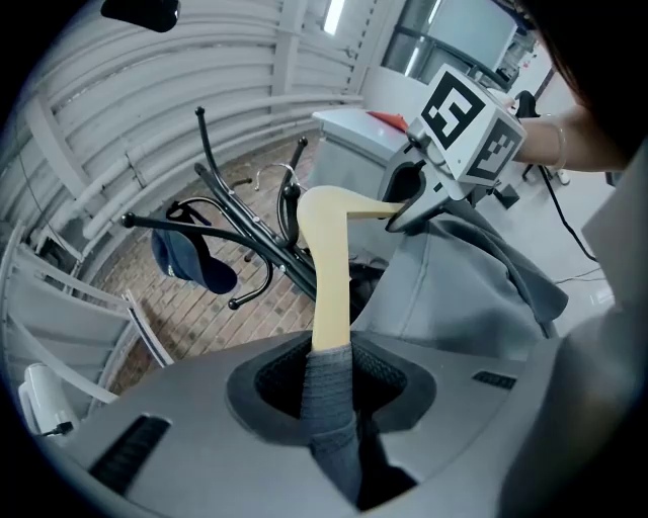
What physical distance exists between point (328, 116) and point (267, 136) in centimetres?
142.1

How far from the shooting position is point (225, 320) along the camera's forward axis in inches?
23.15

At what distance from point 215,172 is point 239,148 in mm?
1278

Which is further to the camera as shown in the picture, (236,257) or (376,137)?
(236,257)

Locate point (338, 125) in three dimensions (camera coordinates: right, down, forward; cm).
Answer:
(3.1, -29.7, 28.2)

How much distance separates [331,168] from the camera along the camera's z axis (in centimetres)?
38.6

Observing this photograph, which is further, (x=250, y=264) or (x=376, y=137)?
(x=250, y=264)

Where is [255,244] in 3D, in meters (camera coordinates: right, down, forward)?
(-0.110, -0.021, 0.230)

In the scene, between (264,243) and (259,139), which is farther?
(259,139)

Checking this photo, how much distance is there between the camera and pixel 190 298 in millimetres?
582

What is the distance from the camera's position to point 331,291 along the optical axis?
0.098 metres

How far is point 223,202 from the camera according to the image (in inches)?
10.40

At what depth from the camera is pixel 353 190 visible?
1.314 feet

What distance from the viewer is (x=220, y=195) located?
0.865 ft

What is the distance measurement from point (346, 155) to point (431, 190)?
269 millimetres

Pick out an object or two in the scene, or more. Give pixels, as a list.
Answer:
- hanger [329, 273]

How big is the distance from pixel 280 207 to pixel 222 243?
0.685 metres

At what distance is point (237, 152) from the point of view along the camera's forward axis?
112.5 cm
